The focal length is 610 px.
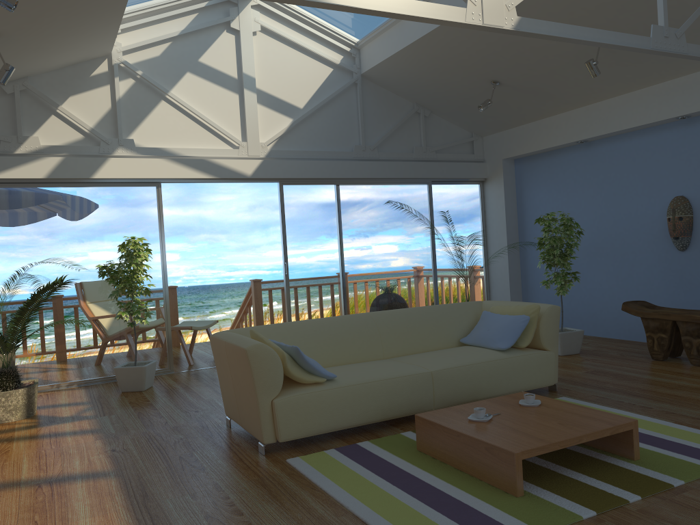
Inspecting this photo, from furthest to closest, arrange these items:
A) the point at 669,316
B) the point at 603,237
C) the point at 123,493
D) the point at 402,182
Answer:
the point at 402,182 → the point at 603,237 → the point at 669,316 → the point at 123,493

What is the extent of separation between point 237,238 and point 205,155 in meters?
6.87

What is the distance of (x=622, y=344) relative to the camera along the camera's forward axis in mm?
6298

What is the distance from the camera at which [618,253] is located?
6.55m

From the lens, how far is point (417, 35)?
6.17 m

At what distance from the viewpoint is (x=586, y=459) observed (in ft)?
10.1

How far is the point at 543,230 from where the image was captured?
5.79m

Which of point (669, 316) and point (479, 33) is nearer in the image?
point (669, 316)

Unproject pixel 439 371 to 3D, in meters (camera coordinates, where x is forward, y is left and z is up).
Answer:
(3.96, -0.59, -0.71)

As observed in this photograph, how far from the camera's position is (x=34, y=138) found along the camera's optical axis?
5.68 metres

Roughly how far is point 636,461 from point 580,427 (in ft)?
1.15

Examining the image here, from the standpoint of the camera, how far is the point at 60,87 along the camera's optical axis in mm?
5833

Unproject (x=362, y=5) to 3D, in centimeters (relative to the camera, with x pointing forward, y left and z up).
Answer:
(278, -6, 118)

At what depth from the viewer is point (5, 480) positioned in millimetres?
3318

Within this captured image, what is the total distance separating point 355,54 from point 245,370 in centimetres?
488

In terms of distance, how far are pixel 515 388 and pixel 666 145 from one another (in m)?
3.32

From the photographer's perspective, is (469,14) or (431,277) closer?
(469,14)

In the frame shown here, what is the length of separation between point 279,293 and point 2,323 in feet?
27.0

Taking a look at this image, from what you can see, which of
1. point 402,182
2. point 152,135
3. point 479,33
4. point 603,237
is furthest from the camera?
point 402,182

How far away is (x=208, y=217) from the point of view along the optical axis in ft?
42.6

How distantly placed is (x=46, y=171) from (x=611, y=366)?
5.42 m

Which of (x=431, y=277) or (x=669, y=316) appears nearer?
(x=669, y=316)

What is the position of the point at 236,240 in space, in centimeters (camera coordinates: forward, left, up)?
(1318, 246, 47)
